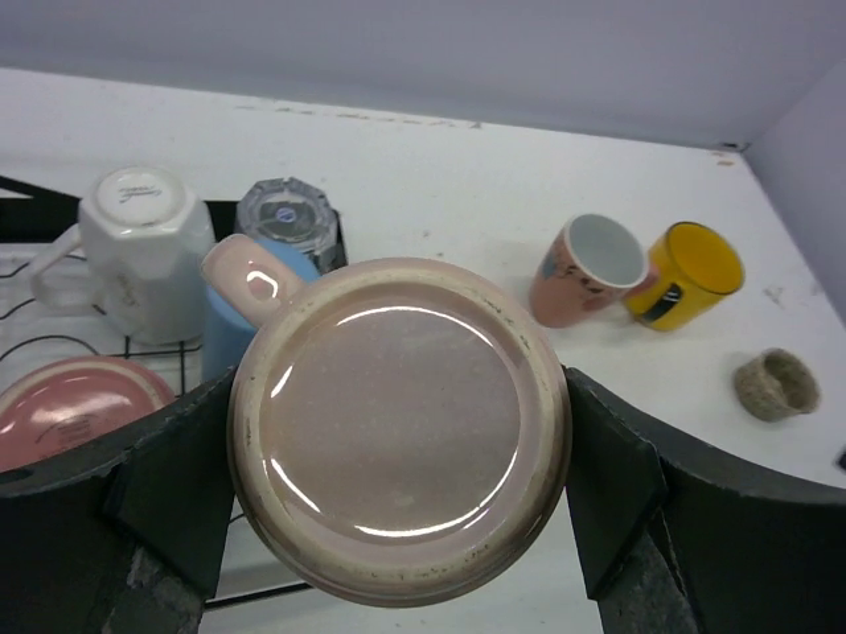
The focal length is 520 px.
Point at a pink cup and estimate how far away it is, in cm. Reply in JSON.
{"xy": [73, 412], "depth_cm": 23.1}
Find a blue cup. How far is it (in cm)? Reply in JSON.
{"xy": [228, 324], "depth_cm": 26.3}
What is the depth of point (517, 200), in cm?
59.1
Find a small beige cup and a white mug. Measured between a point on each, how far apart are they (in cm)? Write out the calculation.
Small beige cup: at (776, 385), depth ≈ 54.7 cm
White mug: at (139, 245), depth ≈ 29.3 cm
Gap across the image ≈ 54.9 cm
Depth gap = 54.7 - 29.3 = 25.4 cm
Total distance = √(gap across the image² + depth gap²) = √(54.9² + 25.4²) = 60.5 cm
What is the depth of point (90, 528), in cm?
7.6
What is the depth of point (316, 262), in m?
0.368
